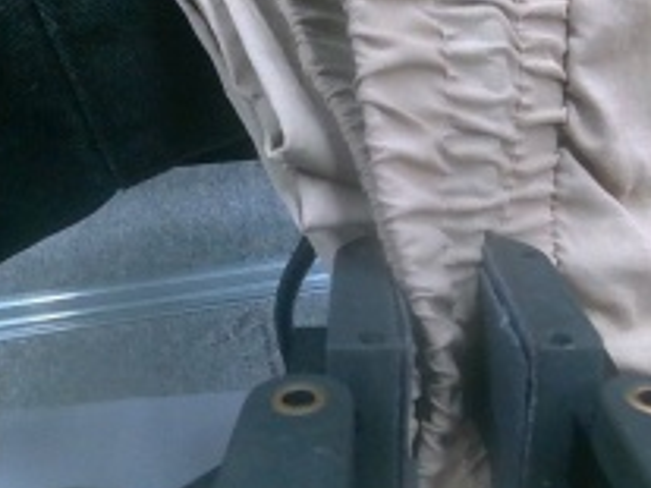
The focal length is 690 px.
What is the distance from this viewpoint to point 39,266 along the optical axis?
1260 mm

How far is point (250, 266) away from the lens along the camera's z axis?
1.230 metres

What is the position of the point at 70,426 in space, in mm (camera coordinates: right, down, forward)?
(-89, 64, 246)

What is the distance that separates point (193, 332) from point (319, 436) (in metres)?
1.098

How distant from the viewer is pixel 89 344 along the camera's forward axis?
1127mm

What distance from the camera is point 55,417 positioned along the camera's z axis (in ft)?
0.816

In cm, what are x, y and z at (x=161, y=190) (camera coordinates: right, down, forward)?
(-32.3, -10.7, 139.2)

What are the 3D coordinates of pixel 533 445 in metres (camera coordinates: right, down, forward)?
(0.024, 0.023, 0.077)

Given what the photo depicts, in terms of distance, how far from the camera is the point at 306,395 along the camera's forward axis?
73 millimetres

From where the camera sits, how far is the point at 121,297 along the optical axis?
3.925ft

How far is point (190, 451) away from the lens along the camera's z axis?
0.784 ft

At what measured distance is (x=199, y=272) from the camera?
1229 mm

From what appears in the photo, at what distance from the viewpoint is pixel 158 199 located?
1.372 meters

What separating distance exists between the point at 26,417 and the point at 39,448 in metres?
0.014
